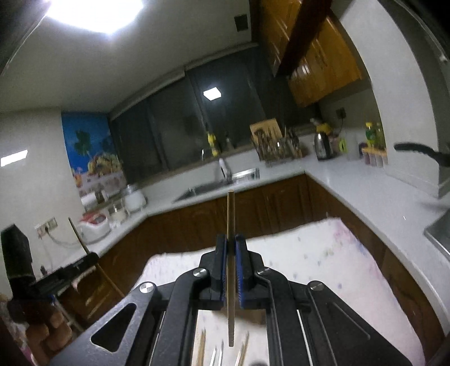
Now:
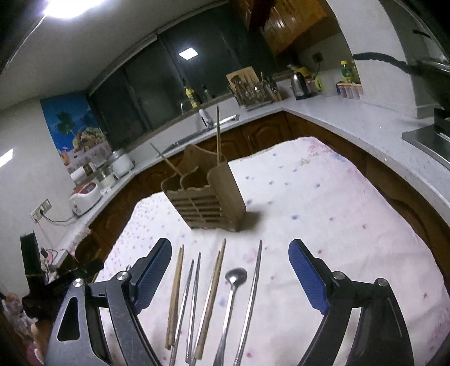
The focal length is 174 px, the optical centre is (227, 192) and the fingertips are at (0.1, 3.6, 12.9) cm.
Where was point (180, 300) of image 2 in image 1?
out of view
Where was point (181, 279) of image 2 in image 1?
[204, 363]
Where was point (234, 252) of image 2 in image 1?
[257, 347]
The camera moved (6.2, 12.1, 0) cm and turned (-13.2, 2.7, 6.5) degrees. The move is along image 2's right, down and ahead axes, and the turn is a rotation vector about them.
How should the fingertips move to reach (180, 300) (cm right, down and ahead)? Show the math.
In image 1: out of view, so can't triangulate
Depth by eye ~ 24.3 cm
Right of the camera ~ -8.0 cm
Down from the camera ~ 18.1 cm
Offset = (right, down, depth) - fingertips = (-8.0, 18.1, 24.3) - (0.1, 3.6, 12.9) = (-8.1, 14.5, 11.4) cm
Would the fingertips close on that exact spot? no
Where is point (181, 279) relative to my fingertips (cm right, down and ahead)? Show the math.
In image 1: (204, 363)
Lens distortion: too large to triangulate
Depth by eye ~ 28.4 cm
Right of the camera ~ -8.6 cm
Down from the camera ~ 15.9 cm
Offset = (right, down, depth) - fingertips = (-8.6, 15.9, 28.4) - (0.1, 3.6, 12.9) = (-8.7, 12.3, 15.5) cm
Would the fingertips close on that exact spot? no
